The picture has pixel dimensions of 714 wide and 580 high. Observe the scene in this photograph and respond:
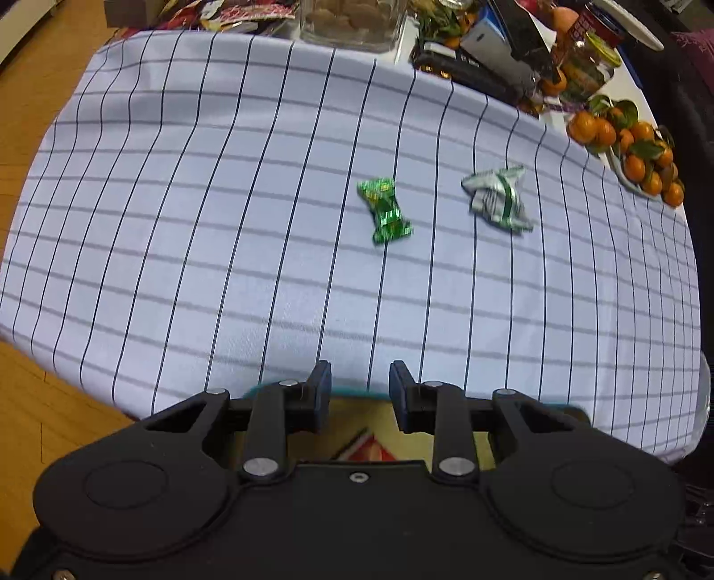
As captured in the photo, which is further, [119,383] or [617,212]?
[617,212]

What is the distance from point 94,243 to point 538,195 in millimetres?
458

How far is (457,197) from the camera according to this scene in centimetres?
30.0

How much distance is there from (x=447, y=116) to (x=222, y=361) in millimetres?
314

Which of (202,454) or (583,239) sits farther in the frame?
(583,239)

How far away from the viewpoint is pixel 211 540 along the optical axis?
3.9 cm

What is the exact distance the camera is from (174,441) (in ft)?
0.203

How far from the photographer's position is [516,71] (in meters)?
0.292

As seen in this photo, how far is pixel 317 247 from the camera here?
26.9 cm

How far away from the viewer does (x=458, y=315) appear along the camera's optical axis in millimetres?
274

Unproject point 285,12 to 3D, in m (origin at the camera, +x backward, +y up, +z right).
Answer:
(-0.283, 0.328, -0.088)

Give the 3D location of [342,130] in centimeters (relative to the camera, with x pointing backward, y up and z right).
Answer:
(-29.7, 15.5, -1.8)

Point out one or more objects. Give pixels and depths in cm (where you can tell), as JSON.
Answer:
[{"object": "glass jar", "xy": [352, 19]}, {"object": "crumpled white-green wrapper", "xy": [498, 198], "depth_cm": 27.9}, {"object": "cloth", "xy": [222, 200], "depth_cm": 26.5}, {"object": "green foil candy", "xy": [385, 212], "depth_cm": 26.8}]

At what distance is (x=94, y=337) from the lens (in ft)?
0.718

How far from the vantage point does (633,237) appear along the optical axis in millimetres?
337

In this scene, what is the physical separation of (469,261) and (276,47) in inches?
10.84

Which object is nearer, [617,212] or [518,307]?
[518,307]

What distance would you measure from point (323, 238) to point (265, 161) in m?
0.093
